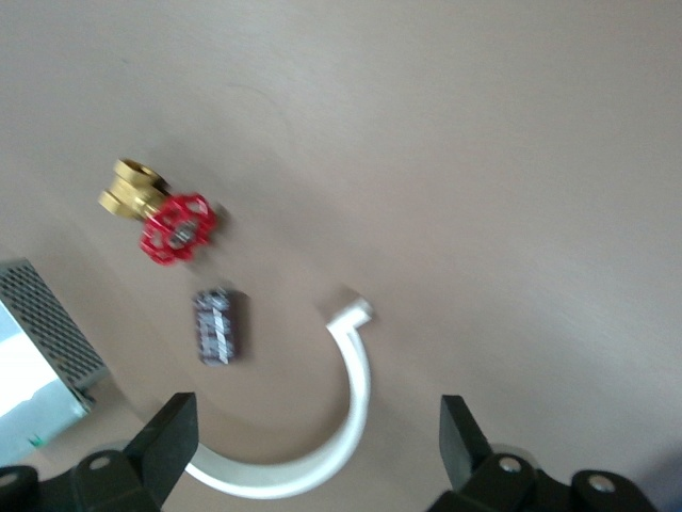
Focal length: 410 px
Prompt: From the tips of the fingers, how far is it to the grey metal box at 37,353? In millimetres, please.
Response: 230

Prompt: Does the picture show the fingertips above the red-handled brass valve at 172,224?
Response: no

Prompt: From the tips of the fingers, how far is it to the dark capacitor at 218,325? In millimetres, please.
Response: 131

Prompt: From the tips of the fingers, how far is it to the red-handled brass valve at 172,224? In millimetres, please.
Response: 153

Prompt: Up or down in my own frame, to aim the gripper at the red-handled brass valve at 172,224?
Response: up

